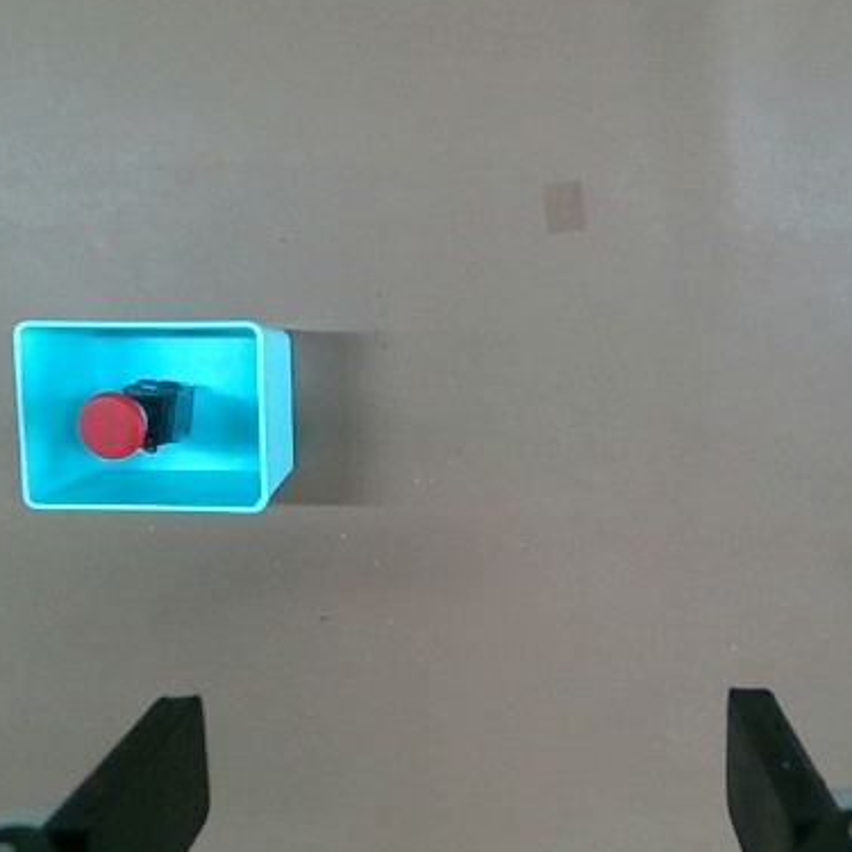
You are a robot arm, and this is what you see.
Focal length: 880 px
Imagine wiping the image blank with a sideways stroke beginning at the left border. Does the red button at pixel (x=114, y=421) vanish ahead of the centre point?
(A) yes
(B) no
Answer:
A
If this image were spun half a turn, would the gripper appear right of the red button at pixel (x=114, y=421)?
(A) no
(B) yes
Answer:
A
